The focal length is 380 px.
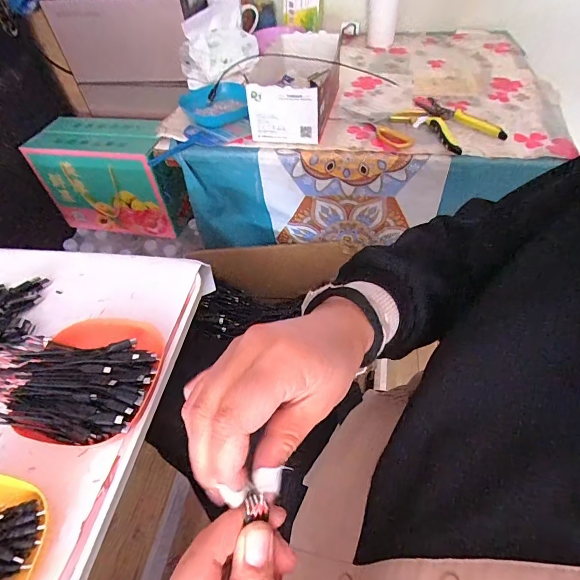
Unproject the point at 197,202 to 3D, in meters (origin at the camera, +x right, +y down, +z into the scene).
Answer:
(-0.189, -0.179, 0.776)

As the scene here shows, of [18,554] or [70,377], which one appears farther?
[70,377]

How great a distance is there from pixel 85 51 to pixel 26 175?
0.330 m

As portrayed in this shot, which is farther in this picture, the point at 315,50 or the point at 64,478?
the point at 315,50

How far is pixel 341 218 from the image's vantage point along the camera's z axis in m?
0.749

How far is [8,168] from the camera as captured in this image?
895 millimetres

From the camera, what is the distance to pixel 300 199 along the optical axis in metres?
0.722

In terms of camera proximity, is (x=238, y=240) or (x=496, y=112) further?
(x=238, y=240)

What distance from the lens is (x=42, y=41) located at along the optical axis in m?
0.864

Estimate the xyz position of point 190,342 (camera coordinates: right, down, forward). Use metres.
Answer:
(-0.179, 0.094, 0.682)

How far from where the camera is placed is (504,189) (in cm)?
62.9

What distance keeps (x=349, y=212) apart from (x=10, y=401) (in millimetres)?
591

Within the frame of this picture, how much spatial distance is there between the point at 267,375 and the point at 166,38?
795 millimetres

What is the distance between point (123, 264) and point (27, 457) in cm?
26.1

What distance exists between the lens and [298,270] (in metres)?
0.854

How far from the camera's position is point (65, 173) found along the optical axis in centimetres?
88.2

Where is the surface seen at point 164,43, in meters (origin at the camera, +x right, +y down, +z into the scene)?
(-0.246, -0.484, 0.747)

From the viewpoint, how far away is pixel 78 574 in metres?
0.308

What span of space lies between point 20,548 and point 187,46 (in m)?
0.819

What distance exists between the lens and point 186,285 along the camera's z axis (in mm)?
497

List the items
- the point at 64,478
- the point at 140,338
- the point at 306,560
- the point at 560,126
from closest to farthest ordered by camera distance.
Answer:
the point at 306,560 < the point at 64,478 < the point at 140,338 < the point at 560,126

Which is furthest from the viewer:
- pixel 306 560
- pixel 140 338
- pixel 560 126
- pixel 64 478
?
pixel 560 126

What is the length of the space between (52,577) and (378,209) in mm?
665
